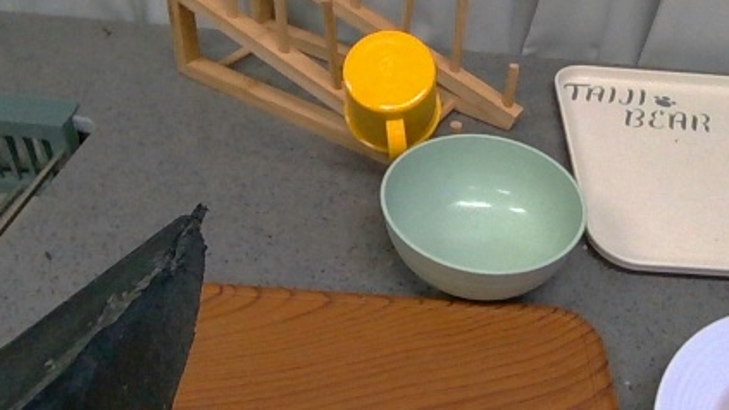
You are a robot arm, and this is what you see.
### left/right distance from the fingertips to the plate at x=721, y=390
(in m)
Right by 0.160m.

### Forward distance along the approach axis, fingertips to the plate at x=721, y=390? (in m)
0.178m.

### In the gripper's own frame, where vertically is the plate at x=721, y=390 compared with the gripper's line of pointing? (in m)
Down by 0.259m.

